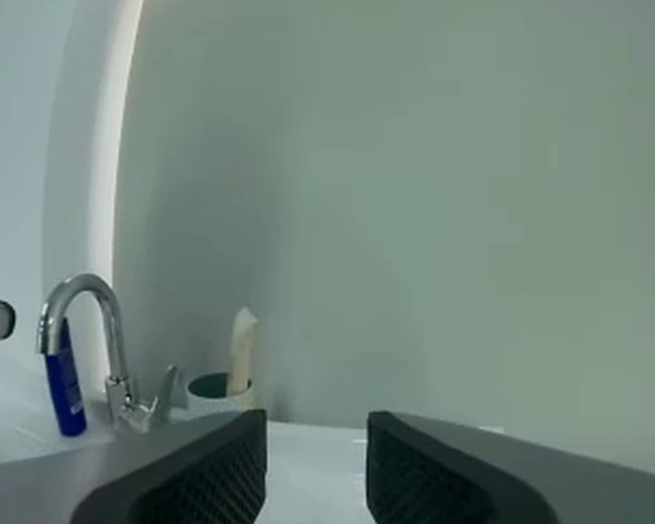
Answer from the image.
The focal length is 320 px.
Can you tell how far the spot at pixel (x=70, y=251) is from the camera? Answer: 53.5 cm
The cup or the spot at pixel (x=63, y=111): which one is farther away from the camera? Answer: The spot at pixel (x=63, y=111)
